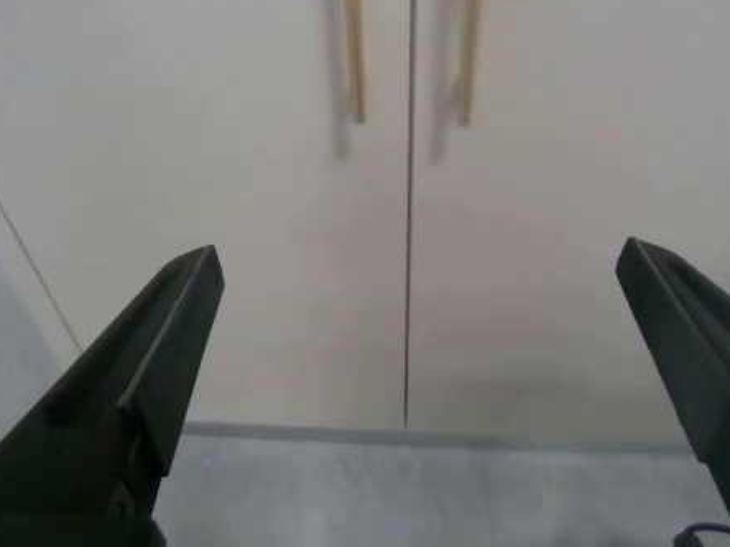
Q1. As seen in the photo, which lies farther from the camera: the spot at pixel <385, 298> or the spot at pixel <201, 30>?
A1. The spot at pixel <385, 298>

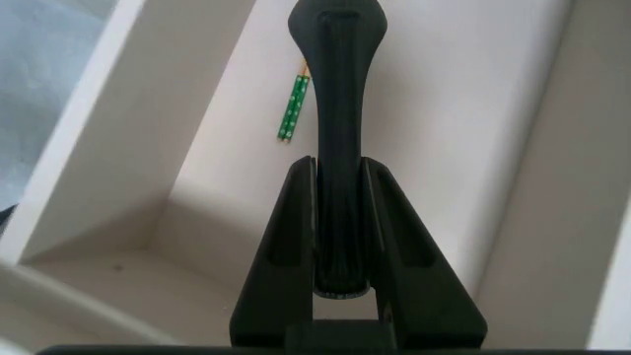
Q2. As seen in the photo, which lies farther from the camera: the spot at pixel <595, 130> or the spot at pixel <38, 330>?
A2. The spot at pixel <595, 130>

